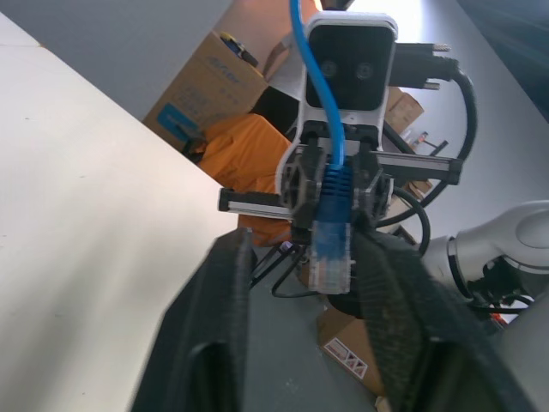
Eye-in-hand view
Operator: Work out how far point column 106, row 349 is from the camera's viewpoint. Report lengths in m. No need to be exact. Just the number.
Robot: 0.23
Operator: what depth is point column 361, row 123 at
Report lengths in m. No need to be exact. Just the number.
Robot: 0.17
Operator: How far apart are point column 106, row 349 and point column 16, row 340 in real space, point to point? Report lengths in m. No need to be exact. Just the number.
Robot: 0.05
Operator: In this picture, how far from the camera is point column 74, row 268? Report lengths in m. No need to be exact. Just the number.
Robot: 0.26
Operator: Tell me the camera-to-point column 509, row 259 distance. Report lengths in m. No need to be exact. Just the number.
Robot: 0.29
